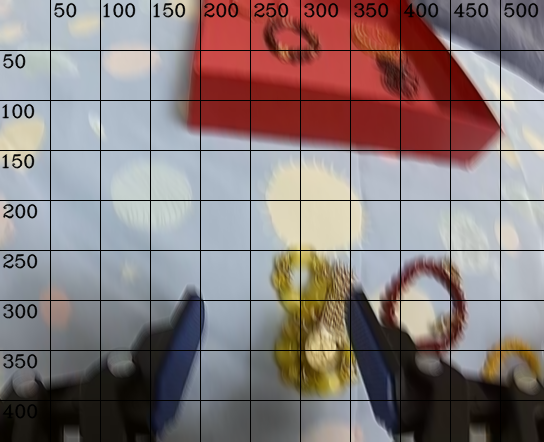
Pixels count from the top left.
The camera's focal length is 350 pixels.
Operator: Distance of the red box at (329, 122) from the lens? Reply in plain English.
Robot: Approximately 8.4 in.
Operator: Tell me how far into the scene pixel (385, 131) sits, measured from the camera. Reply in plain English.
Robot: Close to 8.8 in.
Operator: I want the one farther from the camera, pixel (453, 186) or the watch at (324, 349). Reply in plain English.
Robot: Pixel (453, 186) is more distant.
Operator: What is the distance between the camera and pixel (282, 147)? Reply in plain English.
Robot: Looks like 8.8 in.
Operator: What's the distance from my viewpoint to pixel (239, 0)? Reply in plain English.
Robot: 12.5 in from the camera.
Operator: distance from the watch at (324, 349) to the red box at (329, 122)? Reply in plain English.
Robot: Straight line: 5.5 in.
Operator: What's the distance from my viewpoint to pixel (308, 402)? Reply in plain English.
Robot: Maybe 5.8 in.
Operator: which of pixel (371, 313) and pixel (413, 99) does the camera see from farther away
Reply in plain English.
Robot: Pixel (413, 99) lies farther out.
